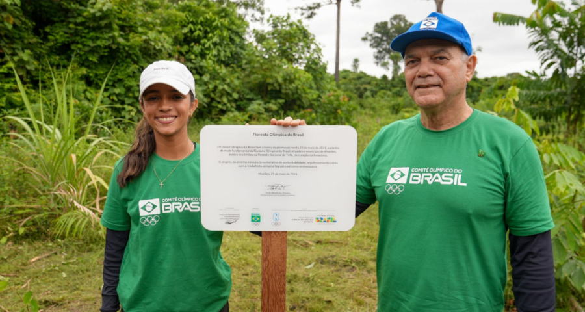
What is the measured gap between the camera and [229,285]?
184 centimetres

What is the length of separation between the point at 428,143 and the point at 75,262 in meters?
3.28

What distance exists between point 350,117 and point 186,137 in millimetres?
7407

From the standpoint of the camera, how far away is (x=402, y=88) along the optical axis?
19.3 metres

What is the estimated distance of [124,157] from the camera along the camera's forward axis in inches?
69.9

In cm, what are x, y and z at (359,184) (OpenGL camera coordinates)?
(30, -13, -185)

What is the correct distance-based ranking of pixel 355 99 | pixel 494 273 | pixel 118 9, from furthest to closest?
pixel 355 99, pixel 118 9, pixel 494 273

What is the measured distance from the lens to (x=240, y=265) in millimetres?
3762

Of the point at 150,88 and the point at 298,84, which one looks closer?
the point at 150,88

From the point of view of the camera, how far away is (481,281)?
1.53 meters

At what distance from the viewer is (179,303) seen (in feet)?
5.53

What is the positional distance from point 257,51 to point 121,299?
7815 millimetres

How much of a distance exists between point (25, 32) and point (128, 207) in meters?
5.88

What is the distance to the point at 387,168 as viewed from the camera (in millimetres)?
1688

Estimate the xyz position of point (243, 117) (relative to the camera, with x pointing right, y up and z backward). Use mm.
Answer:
(-946, 733, -7832)

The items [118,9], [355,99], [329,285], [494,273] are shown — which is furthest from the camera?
[355,99]

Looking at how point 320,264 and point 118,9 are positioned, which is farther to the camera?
point 118,9

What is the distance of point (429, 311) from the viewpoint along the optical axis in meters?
1.56

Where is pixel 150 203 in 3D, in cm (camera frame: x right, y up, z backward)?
(-59, -19, -167)

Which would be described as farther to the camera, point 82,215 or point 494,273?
point 82,215

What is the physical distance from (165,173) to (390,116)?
1347 centimetres

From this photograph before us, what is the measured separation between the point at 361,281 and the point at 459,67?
2.42m

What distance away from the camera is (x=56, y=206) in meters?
3.92
